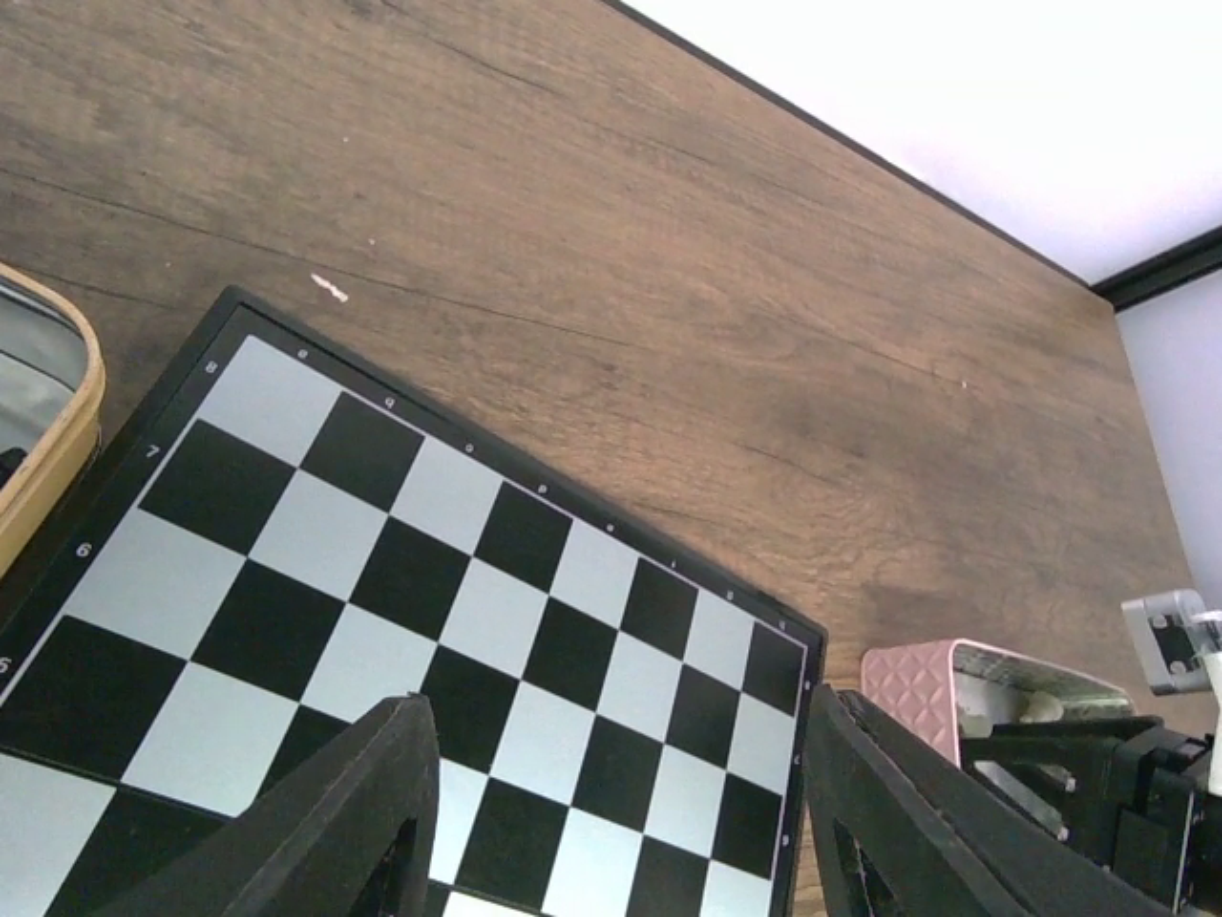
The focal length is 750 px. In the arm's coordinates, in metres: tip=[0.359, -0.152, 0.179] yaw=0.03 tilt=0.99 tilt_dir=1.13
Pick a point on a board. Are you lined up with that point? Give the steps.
Board: at (298, 545)
Going straight down, the gripper lands at: (323, 763)
Error right in the picture ≈ -0.015 m
Error up in the picture ≈ 0.061 m
Picture right, in the arm's axes = (cos(yaw), sin(yaw)) = (cos(0.03), sin(0.03)) = (1.000, 0.030)
Picture up, in the arm's axes = (-sin(yaw), cos(yaw)) = (-0.030, 1.000)
Move = error right × picture right + error up × picture up = -0.015 × (1.000, 0.030) + 0.061 × (-0.030, 1.000) = (-0.017, 0.061) m
Target = tip + move = (0.359, -0.152) + (-0.017, 0.061) = (0.342, -0.091) m
Length of the move = √((-0.017)² + 0.061²) = 0.063 m
Lined up (within 0.02 m)? 0.063 ≥ 0.02, so no
